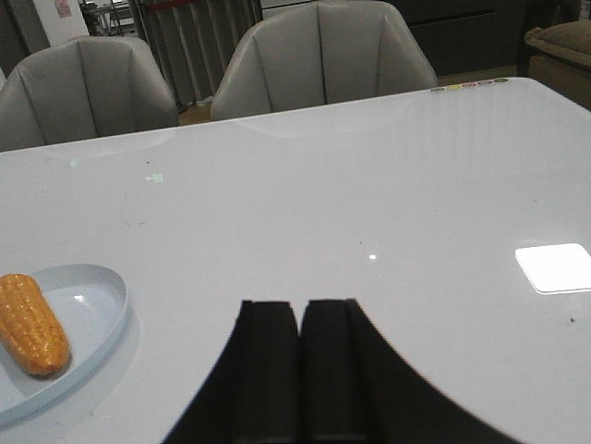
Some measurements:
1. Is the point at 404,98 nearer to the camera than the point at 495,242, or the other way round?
the point at 495,242
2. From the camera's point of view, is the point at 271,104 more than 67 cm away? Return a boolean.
true
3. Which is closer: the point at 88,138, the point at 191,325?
the point at 191,325
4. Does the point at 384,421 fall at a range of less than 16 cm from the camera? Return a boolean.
true
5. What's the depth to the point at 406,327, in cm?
about 34.5 cm
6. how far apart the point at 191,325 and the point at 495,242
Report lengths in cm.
about 28.1 cm
